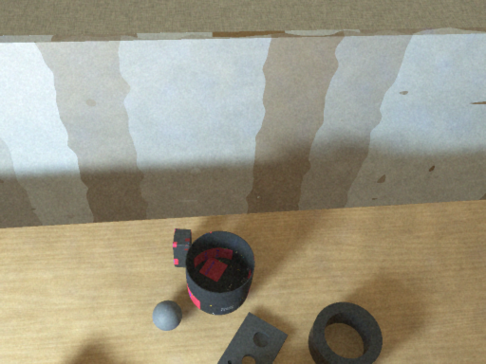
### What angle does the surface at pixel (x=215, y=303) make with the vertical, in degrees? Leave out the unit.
1

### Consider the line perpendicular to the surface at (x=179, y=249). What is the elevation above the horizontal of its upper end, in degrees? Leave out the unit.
1

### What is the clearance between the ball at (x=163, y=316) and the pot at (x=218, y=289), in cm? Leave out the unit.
3

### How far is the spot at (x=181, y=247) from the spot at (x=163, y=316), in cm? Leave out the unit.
12

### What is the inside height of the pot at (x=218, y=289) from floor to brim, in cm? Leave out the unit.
9

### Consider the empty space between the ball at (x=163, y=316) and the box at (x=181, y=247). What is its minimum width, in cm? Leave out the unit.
8

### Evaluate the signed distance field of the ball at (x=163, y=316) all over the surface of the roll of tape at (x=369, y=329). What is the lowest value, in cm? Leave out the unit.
21

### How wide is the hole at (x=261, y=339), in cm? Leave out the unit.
3

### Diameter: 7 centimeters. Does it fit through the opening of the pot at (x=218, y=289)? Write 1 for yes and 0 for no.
1

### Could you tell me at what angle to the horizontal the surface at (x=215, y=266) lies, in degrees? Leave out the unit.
0

